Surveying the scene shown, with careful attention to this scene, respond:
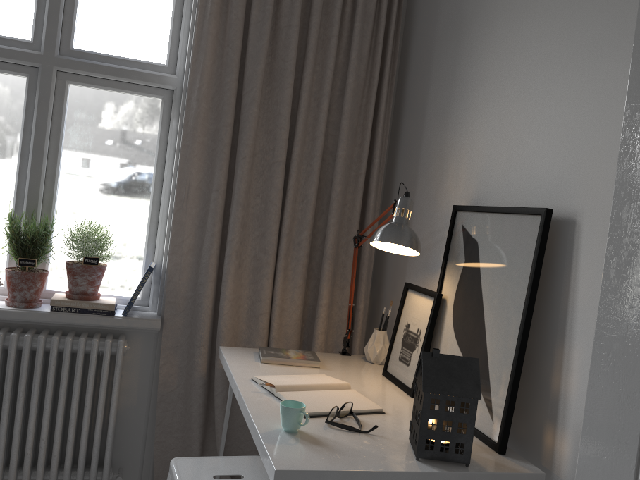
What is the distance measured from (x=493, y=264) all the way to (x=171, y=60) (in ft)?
5.29

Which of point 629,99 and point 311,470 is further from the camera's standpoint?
point 311,470

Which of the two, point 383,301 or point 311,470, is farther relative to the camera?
point 383,301

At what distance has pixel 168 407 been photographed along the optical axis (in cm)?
251

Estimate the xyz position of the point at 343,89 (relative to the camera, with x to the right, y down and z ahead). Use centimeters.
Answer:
(10, -63, 261)

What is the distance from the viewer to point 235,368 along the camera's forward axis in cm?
204

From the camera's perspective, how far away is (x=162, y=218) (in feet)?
8.51

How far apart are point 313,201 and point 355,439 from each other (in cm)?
122

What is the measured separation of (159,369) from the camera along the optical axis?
2495 mm

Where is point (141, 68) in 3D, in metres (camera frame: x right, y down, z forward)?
(-0.73, -0.71, 2.56)

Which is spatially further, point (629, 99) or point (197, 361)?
point (197, 361)

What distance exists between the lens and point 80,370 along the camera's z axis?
2.36 metres

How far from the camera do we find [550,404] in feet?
4.98

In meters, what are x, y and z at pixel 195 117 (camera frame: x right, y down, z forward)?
(-0.48, -0.48, 2.42)

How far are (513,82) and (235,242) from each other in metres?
1.18

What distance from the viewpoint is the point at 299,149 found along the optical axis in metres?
2.52

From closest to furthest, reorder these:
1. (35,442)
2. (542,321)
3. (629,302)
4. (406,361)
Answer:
(629,302)
(542,321)
(406,361)
(35,442)

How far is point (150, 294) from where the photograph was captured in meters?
2.61

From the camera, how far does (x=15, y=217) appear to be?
2474mm

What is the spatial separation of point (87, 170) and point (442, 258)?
1.49 metres

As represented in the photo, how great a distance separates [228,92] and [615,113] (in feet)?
4.84

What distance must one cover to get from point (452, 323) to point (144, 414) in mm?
1387

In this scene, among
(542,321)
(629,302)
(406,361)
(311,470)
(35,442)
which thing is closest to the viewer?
(629,302)
